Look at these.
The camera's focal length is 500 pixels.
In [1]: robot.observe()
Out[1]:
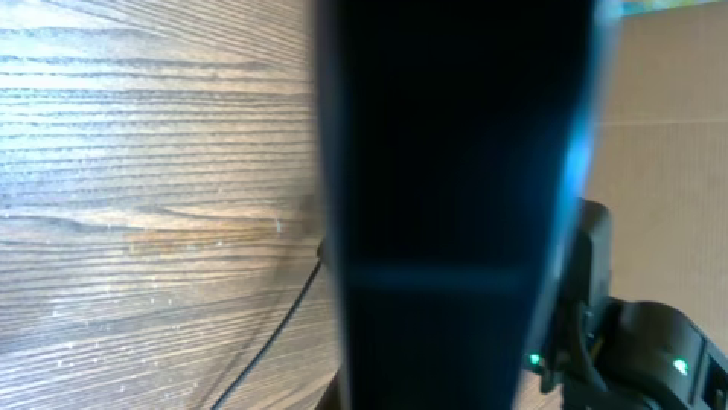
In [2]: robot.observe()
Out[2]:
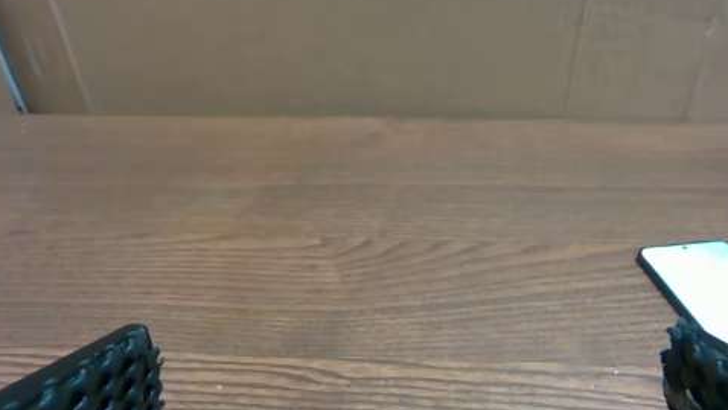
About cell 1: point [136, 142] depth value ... 0.342 m
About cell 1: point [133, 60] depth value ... 0.336 m
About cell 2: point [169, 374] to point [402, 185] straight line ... 0.258 m
